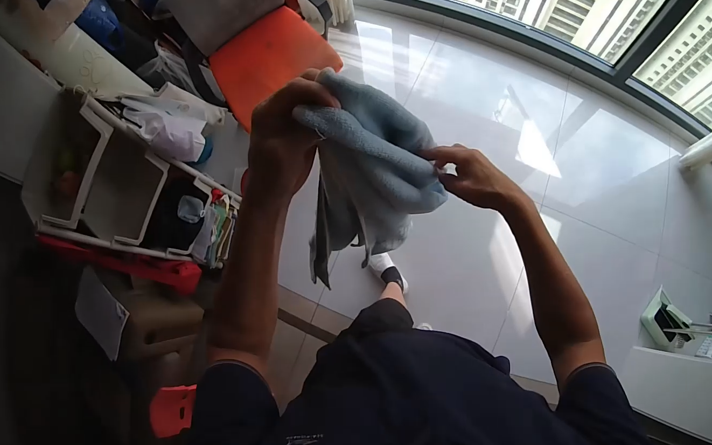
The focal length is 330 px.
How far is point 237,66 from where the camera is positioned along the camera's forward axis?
1.21 m

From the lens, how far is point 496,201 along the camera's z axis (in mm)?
391

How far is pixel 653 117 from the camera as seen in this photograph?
118.1cm

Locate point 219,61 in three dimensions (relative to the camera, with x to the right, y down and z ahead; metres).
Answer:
(-0.631, -0.682, 1.251)

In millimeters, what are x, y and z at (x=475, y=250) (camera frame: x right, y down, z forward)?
(437, 109, 1171)

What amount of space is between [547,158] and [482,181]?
1.23m

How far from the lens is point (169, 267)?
1083 mm

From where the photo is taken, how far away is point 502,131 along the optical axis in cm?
209.9

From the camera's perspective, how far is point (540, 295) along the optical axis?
0.38 m

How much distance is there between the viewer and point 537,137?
1385 mm

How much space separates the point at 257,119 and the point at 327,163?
9.7 cm

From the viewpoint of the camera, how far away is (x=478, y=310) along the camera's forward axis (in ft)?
4.00

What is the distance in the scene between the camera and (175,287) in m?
1.10

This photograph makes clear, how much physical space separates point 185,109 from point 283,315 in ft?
2.98

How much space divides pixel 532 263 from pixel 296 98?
0.34 meters

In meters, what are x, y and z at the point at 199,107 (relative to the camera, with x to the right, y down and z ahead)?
(-0.525, -0.357, 0.951)
